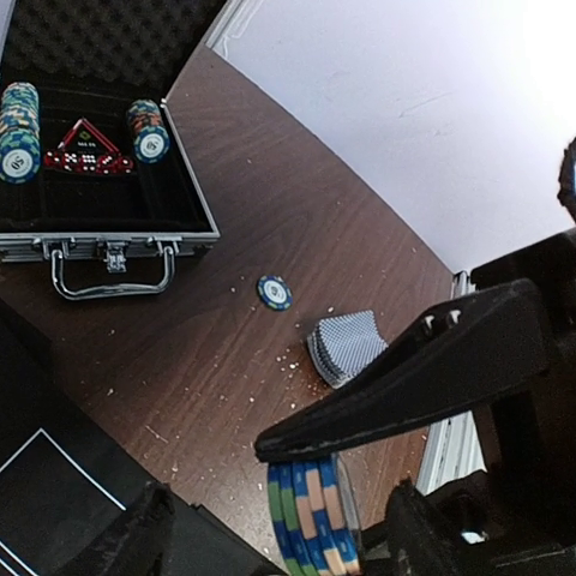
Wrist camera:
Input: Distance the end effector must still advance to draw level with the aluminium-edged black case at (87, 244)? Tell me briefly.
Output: 20.9 centimeters or so.
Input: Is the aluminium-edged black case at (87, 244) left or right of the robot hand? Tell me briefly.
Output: Left!
